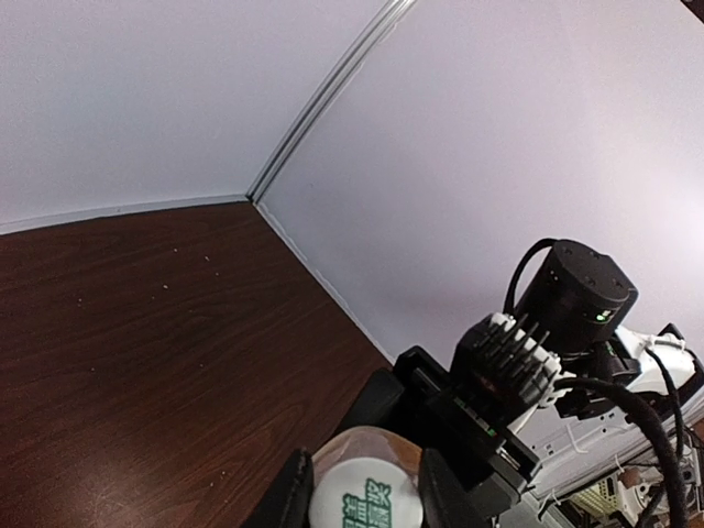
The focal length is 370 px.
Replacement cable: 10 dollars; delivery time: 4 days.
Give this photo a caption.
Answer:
A robot gripper at work over a dark wooden tabletop.
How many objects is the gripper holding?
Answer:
Just one
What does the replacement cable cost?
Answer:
The replacement cable costs 10 dollars.
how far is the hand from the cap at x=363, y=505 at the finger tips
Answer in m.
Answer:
0.022
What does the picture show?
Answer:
A black gripper holds an object with a round white end marked in green, above a dark wood-grain surface with pale walls and black robotic equipment to the right.
